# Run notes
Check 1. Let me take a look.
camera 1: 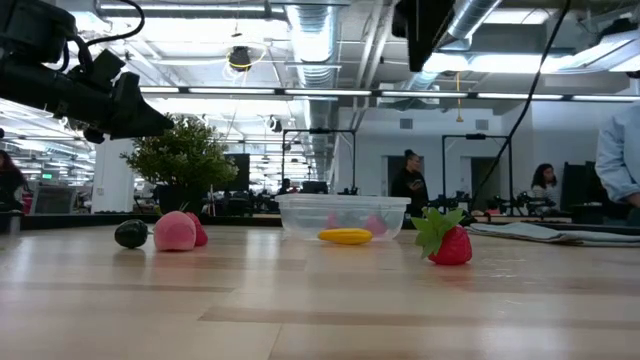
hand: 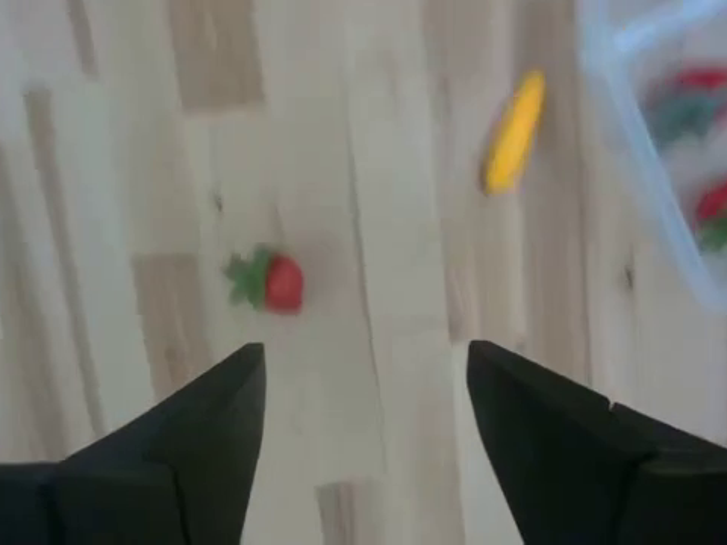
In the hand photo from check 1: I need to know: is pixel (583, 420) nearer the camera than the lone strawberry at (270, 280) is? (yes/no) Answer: Yes
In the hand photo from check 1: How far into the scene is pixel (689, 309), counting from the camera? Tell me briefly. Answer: Depth: 29.1 cm.
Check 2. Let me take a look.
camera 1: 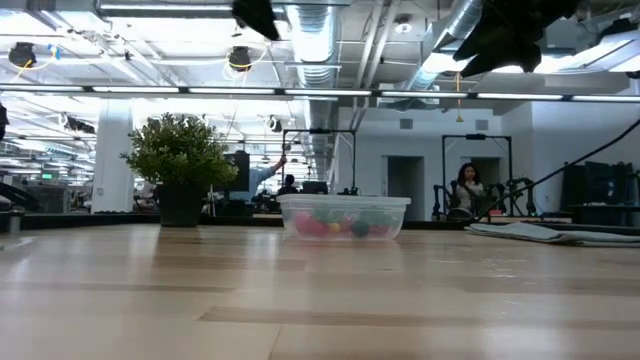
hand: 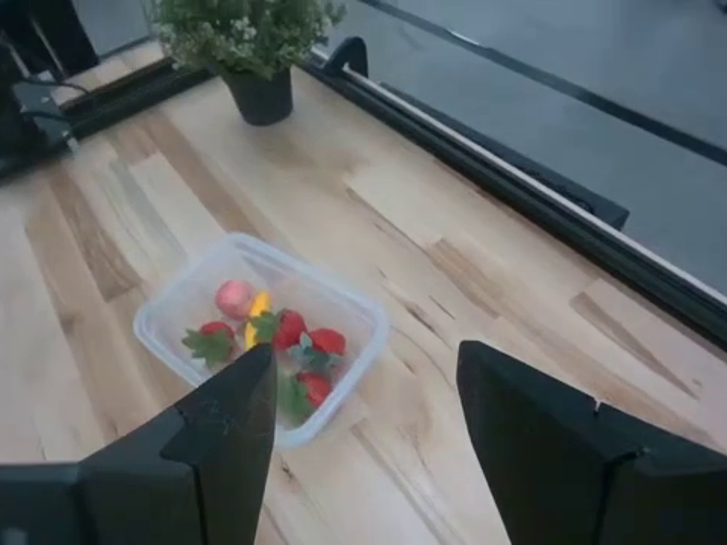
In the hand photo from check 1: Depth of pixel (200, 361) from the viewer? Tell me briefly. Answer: 28.4 cm, roughly.
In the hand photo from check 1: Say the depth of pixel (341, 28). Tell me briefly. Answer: Approximately 26.0 cm.
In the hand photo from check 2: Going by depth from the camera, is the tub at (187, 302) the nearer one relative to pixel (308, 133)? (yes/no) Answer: Yes
